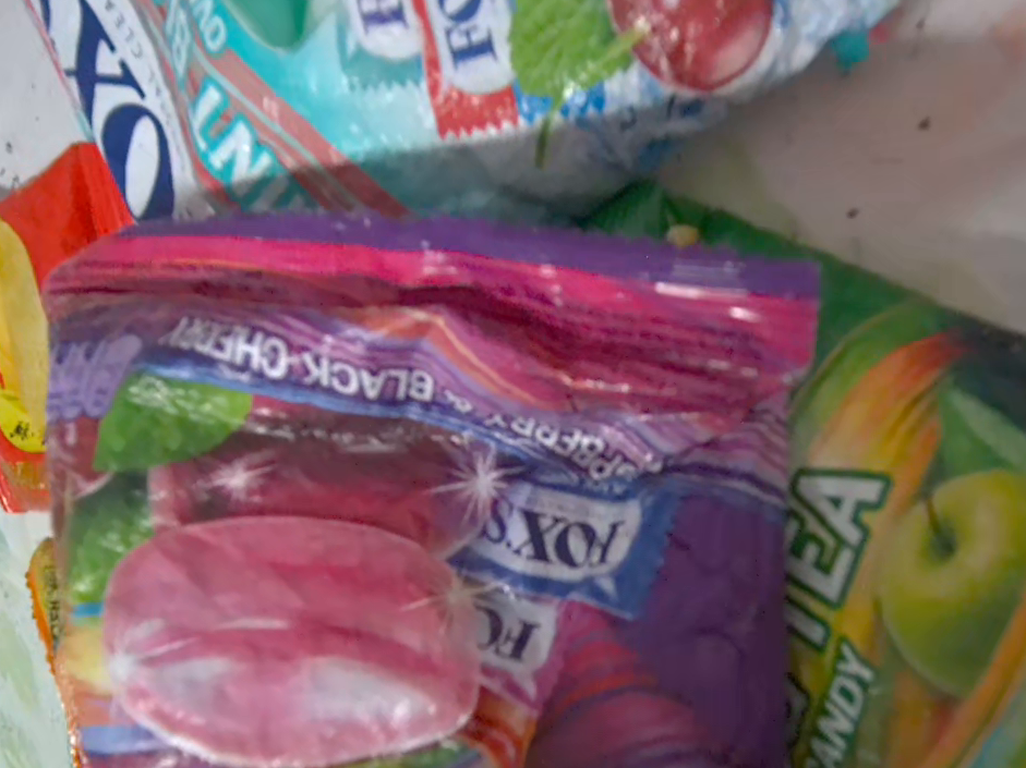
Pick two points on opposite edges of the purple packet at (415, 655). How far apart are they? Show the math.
Actual span ≈ 8.4 cm
Edges: (64, 644), (785, 668)
Apparent span = √((785 − 64)² + (668 − 644)²) = 721 px
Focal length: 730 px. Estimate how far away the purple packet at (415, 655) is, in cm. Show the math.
Distance from the camera = focal length × actual span ÷ apparent span = 730 × 8.4 ÷ 721 = 8.5 cm
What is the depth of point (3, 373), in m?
0.190
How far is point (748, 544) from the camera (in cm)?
8.3
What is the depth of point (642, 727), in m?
0.078
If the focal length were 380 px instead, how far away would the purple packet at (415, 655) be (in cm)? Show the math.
Distance from the camera = focal length × actual span ÷ apparent span = 380 × 8.4 ÷ 721 = 4.4 cm
